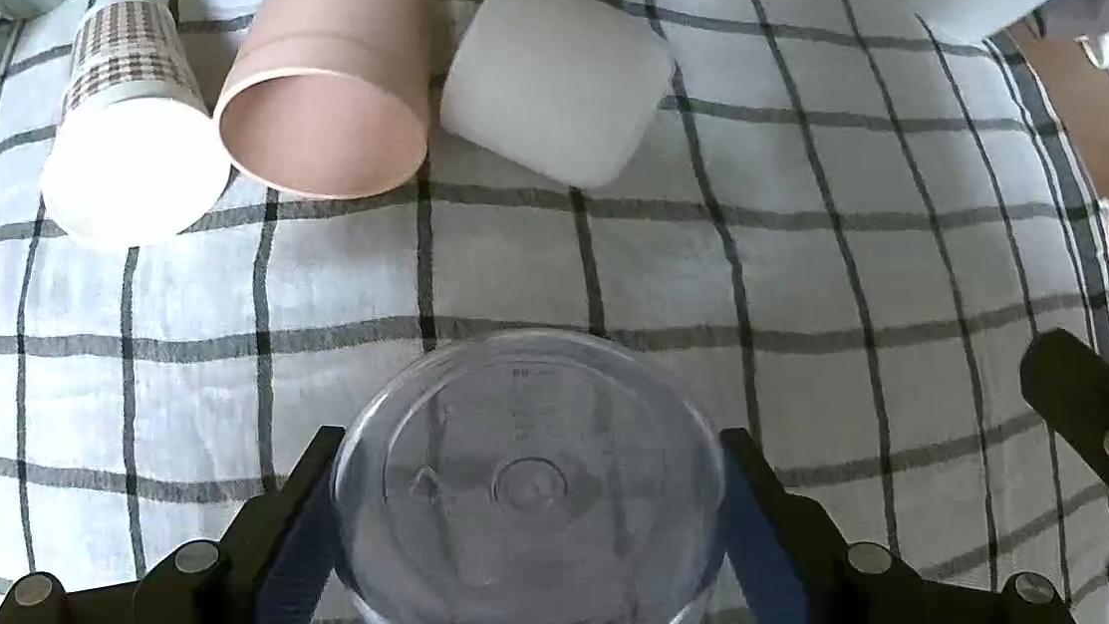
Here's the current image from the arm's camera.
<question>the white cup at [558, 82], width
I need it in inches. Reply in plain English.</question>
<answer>The breadth of the white cup at [558, 82] is about 2.6 inches.</answer>
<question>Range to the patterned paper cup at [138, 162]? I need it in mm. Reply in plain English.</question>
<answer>The distance between the lens and the patterned paper cup at [138, 162] is 184 millimetres.</answer>
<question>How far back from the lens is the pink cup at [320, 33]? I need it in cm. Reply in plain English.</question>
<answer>The range from the camera to the pink cup at [320, 33] is 17.0 centimetres.</answer>
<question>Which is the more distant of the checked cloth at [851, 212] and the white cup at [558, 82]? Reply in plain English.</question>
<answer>Of the checked cloth at [851, 212] and the white cup at [558, 82], the one sitting further away is the checked cloth.</answer>
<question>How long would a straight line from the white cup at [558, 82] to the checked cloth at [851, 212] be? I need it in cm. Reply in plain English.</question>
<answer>As the crow flies, the white cup at [558, 82] to the checked cloth at [851, 212] is 14.9 centimetres.</answer>
